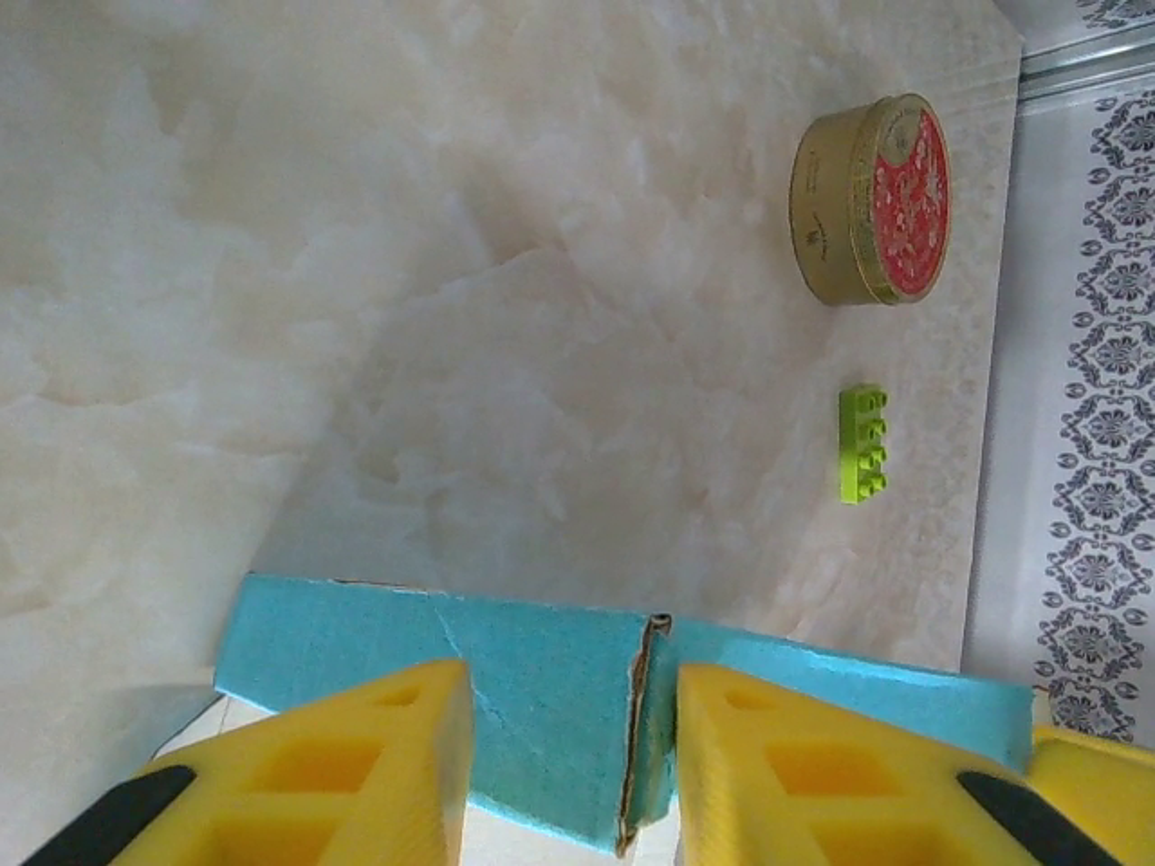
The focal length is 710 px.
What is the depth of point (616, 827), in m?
0.08
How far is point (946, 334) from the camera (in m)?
0.49
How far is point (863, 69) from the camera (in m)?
0.38
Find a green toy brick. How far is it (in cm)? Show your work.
Location: (859, 405)
Endpoints: (863, 385), (863, 500)
Apparent size = 500 - 385 = 115 px
Real size ≈ 6.4 cm
Distance from the camera = focal length · real size / apparent size = 710 · 6.4 / 115 = 39.5 cm
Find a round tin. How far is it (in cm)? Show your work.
Location: (872, 163)
Endpoints: (865, 107), (875, 302)
Apparent size = √((875 - 865)² + (302 - 107)²) = 195 px
Real size ≈ 8.9 cm
Distance from the camera = focal length · real size / apparent size = 710 · 8.9 / 195 = 32.4 cm
